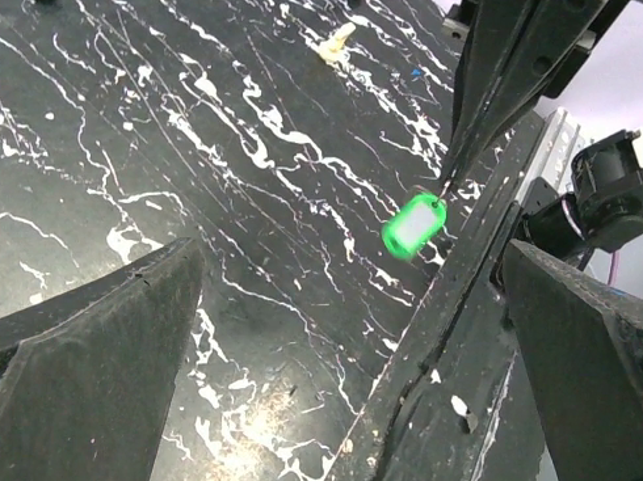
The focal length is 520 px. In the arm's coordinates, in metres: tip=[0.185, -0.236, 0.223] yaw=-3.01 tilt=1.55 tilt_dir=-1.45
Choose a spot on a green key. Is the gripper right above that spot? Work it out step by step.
Green key: pixel (423, 216)
Going straight down, the gripper lands at: (162, 415)
Offset right in the picture ≈ 0.080 m
Offset up in the picture ≈ 0.081 m
Picture right, in the arm's axes = (cos(yaw), sin(yaw)) = (cos(-3.01), sin(-3.01)) = (-0.991, -0.131)
Picture up, in the arm's axes = (-sin(yaw), cos(yaw)) = (0.131, -0.991)
Move = offset right × picture right + offset up × picture up = 0.080 × (-0.991, -0.131) + 0.081 × (0.131, -0.991) = (-0.069, -0.091) m
New position = tip + move = (0.185, -0.236) + (-0.069, -0.091) = (0.116, -0.327) m
Length of the move = √((-0.069)² + (-0.091)²) = 0.114 m
Lined up (within 0.02 m)? 0.114 ≥ 0.02, so no
